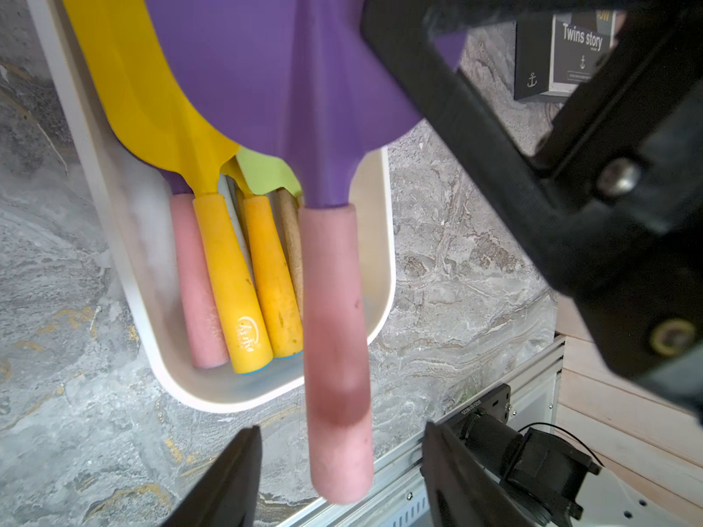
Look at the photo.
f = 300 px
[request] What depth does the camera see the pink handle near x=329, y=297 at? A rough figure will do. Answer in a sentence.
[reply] It's roughly 3 inches from the lens.
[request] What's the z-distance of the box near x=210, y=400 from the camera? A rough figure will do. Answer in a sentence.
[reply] I'd estimate 6 inches.
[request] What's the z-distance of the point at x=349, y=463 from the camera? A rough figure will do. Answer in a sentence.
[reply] Its depth is about 4 inches.
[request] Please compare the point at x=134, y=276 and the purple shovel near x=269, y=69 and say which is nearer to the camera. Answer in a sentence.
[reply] The purple shovel near x=269, y=69 sits closer.
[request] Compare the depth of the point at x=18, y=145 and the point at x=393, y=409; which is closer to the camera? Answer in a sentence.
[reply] It's the point at x=18, y=145.
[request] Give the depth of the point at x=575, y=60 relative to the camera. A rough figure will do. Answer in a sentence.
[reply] The camera is 15 inches from the point at x=575, y=60.
